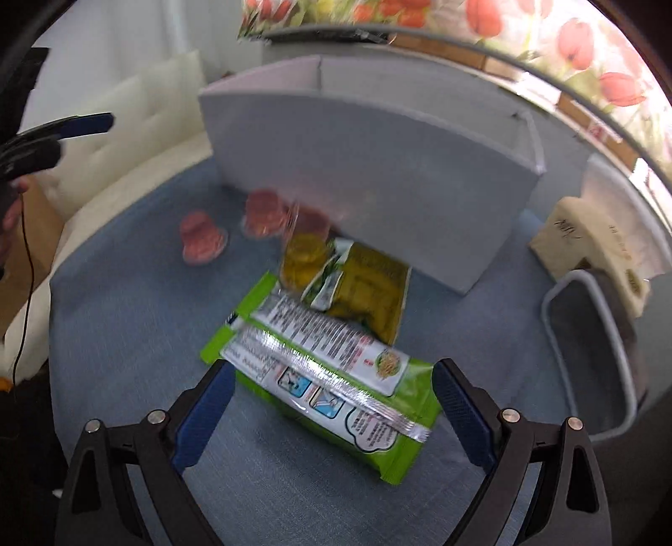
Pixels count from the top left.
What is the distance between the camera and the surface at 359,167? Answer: The surface at 359,167 sits about 15.6 centimetres away.
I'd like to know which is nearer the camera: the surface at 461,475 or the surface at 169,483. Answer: The surface at 169,483 is closest.
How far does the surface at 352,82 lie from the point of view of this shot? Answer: 26.8 centimetres, roughly.
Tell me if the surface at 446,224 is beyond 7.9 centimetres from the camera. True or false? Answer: True
